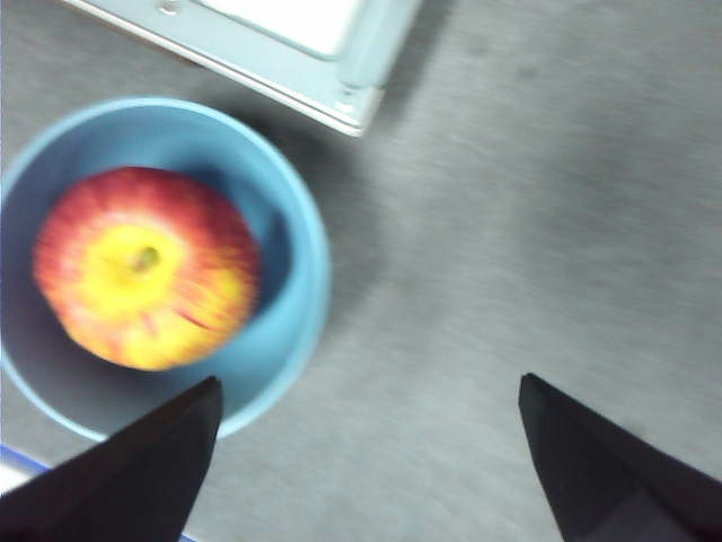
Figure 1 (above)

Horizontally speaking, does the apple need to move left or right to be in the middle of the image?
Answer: right
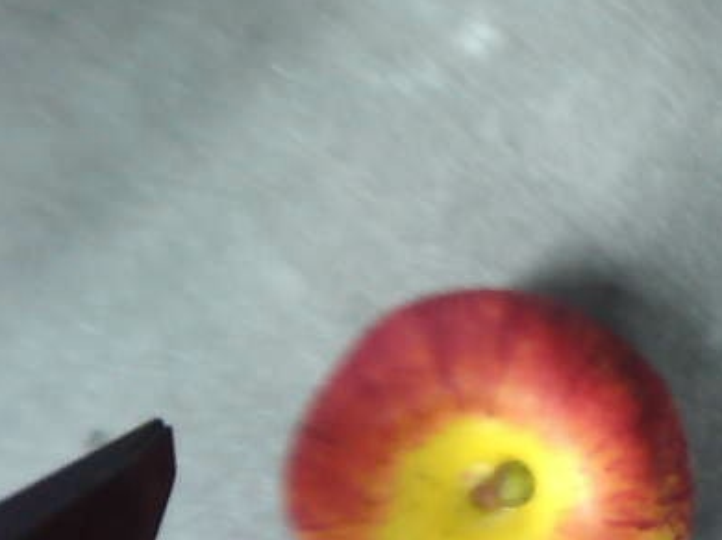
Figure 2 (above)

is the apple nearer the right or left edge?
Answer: right
